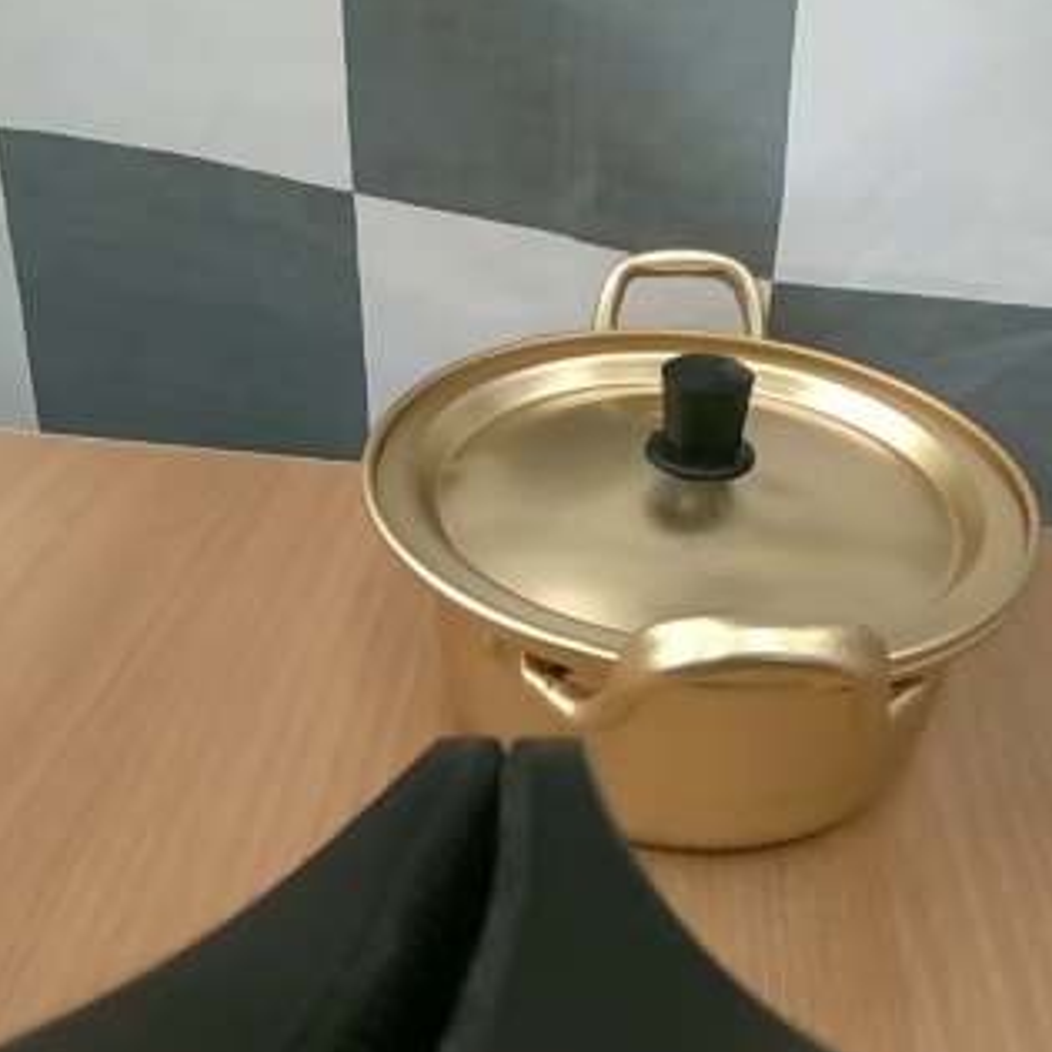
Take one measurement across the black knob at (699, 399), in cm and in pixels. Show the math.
Real size ≈ 3.1 cm
Edges: (699, 355), (699, 479)
Apparent size = 479 − 355 = 124 px
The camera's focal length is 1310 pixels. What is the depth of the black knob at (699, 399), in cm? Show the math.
Distance = focal length × real size ÷ apparent size = 1310 × 3.1 ÷ 124 = 32.8 cm
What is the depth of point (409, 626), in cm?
38.7
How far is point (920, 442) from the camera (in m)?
0.365
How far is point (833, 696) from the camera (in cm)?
27.2
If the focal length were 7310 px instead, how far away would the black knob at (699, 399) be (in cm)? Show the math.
Distance = focal length × real size ÷ apparent size = 7310 × 3.1 ÷ 124 = 182.8 cm
